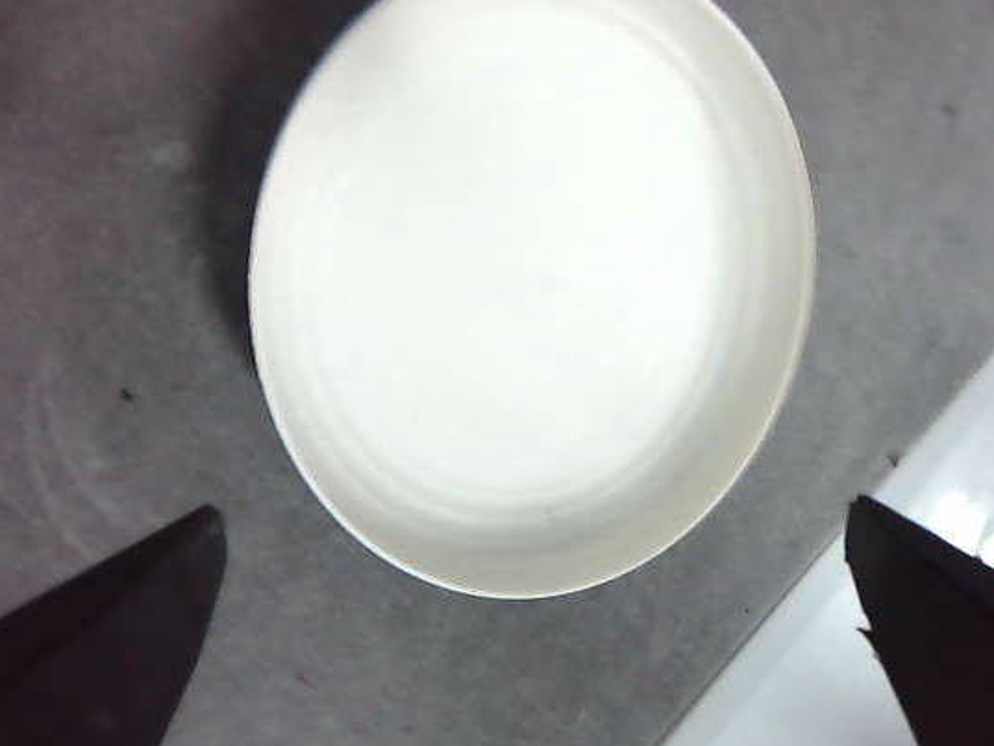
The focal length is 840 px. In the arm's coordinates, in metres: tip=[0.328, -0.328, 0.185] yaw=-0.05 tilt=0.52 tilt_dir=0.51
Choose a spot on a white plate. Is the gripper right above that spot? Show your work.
White plate: at (532, 260)
Going straight down, the gripper lands at: (326, 377)
Gap right in the image ≈ 0.070 m
Gap up in the image ≈ 0.036 m
Image right, in the arm's axes = (cos(yaw), sin(yaw)) = (cos(-0.05), sin(-0.05)) = (0.999, -0.050)
Image up, in the arm's axes = (-sin(yaw), cos(yaw)) = (0.050, 0.999)
Move = gap right × image right + gap up × image up = 0.070 × (0.999, -0.050) + 0.036 × (0.050, 0.999) = (0.072, 0.032) m
Goal = tip + move = (0.328, -0.328) + (0.072, 0.032) = (0.400, -0.296) m
Length of the move = √(0.072² + 0.032²) = 0.079 m
Lined up (within 0.02 m)? 0.079 ≥ 0.02, so no
